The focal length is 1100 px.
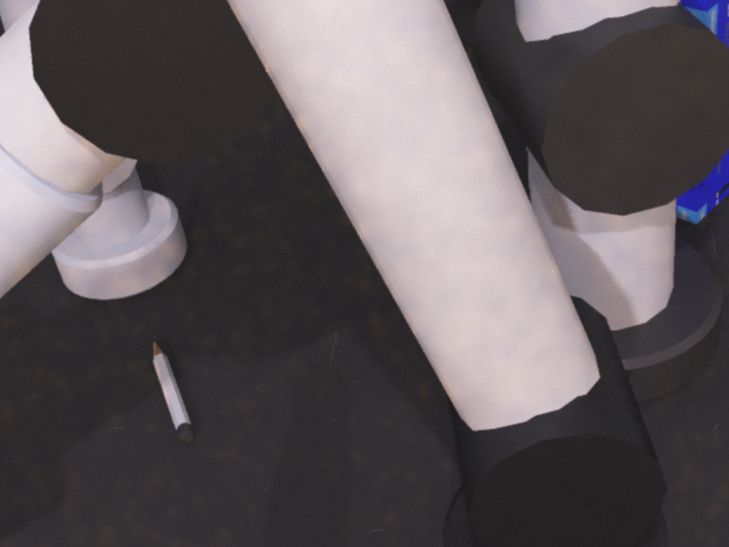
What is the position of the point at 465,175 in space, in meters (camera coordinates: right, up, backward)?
(0.034, 0.033, -0.370)

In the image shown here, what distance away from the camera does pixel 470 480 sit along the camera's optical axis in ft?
1.474

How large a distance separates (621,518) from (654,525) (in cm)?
7.1

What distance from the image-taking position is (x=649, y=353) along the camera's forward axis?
1.994 feet

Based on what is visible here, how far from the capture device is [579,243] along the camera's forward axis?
59.2cm

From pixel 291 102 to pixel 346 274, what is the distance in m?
0.403

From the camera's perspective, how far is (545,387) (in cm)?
42.9

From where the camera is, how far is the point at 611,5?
50.1 centimetres

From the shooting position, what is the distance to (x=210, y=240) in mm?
810

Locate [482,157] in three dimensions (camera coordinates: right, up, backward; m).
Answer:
(0.040, 0.039, -0.372)

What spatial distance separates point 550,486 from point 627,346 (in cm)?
19.1

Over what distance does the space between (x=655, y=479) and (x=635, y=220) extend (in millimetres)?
177

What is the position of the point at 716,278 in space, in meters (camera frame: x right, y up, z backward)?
(0.208, -0.003, -0.651)

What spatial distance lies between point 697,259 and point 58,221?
0.408m

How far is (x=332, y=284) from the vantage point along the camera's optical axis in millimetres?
750

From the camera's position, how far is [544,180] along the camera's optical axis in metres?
0.585

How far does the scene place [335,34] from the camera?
1.079ft

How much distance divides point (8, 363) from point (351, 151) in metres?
0.451
